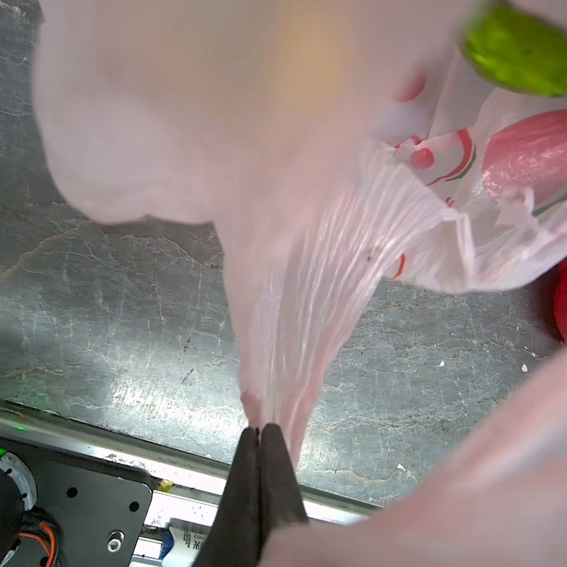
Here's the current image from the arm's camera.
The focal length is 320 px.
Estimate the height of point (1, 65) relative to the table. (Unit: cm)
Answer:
Its height is 0.0 cm.
